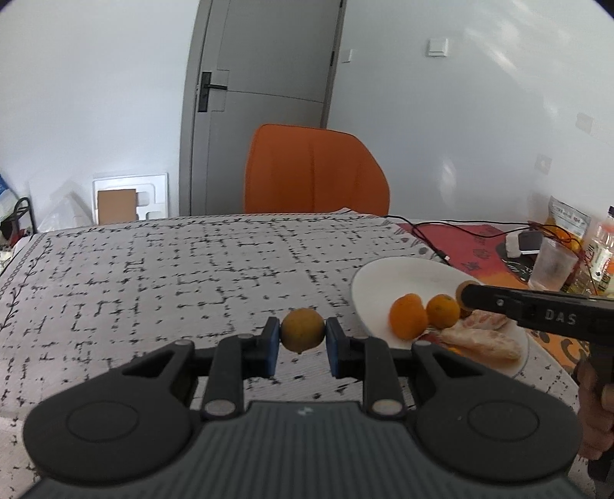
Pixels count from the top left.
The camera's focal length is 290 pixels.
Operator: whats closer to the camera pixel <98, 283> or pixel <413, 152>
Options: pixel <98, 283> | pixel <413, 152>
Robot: pixel <98, 283>
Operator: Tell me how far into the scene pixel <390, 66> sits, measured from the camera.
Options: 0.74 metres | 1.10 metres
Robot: 1.10 metres
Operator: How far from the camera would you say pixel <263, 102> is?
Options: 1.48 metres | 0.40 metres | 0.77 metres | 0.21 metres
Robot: 1.48 metres
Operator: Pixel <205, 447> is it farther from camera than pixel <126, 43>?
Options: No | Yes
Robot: No
